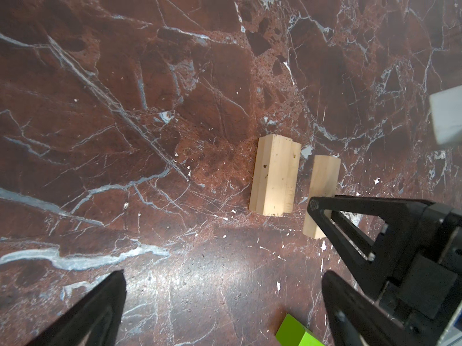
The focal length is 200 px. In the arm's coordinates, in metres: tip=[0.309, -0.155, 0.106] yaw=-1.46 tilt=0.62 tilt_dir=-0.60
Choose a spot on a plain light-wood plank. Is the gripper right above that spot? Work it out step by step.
Plain light-wood plank: pixel (296, 147)
Going straight down, the gripper lands at: (178, 229)
Error right in the picture ≈ 0.116 m
Error up in the picture ≈ 0.075 m
Picture right, in the arm's axes = (cos(yaw), sin(yaw)) = (cos(-1.46), sin(-1.46)) = (0.111, -0.994)
Picture up, in the arm's axes = (-sin(yaw), cos(yaw)) = (0.994, 0.111)
Move = error right * picture right + error up * picture up = 0.116 * (0.111, -0.994) + 0.075 * (0.994, 0.111) = (0.087, -0.107) m
New position = tip + move = (0.309, -0.155) + (0.087, -0.107) = (0.396, -0.262) m
Distance to move = sqrt(0.087^2 + (-0.107)^2) = 0.138 m
Lined up (within 0.02 m)? 0.138 >= 0.02, so no
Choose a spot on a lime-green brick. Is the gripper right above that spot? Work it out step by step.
Lime-green brick: pixel (293, 334)
Going straight down, the gripper lands at: (178, 229)
Error right in the picture ≈ 0.127 m
Error up in the picture ≈ -0.125 m
Picture right, in the arm's axes = (cos(yaw), sin(yaw)) = (cos(-1.46), sin(-1.46)) = (0.111, -0.994)
Picture up, in the arm's axes = (-sin(yaw), cos(yaw)) = (0.994, 0.111)
Move = error right * picture right + error up * picture up = 0.127 * (0.111, -0.994) + (-0.125) * (0.994, 0.111) = (-0.110, -0.140) m
New position = tip + move = (0.309, -0.155) + (-0.110, -0.140) = (0.199, -0.295) m
Distance to move = sqrt((-0.110)^2 + (-0.140)^2) = 0.178 m
Lined up (within 0.02 m)? 0.178 >= 0.02, so no
